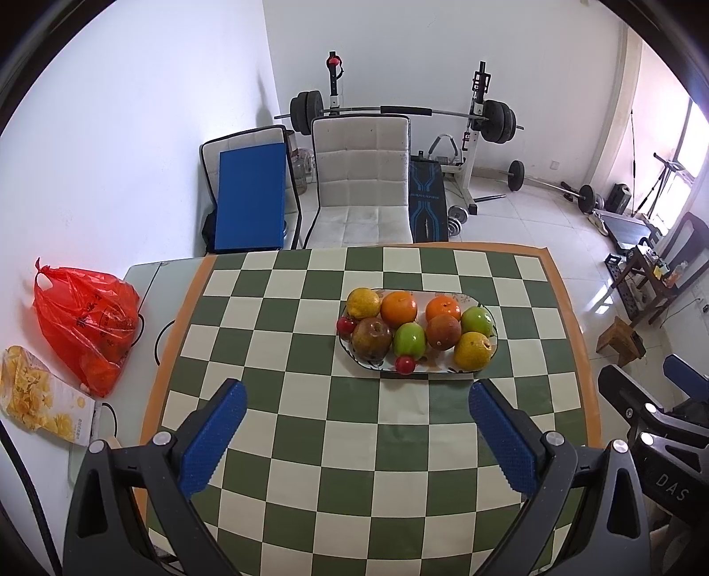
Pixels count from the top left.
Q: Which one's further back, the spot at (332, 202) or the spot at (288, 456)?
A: the spot at (332, 202)
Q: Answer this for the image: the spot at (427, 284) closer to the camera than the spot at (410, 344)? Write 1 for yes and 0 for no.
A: 0
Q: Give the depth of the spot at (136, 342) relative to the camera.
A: about 0.484 m
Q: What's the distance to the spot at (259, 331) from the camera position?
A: about 0.492 m
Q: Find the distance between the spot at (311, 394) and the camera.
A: about 0.421 m
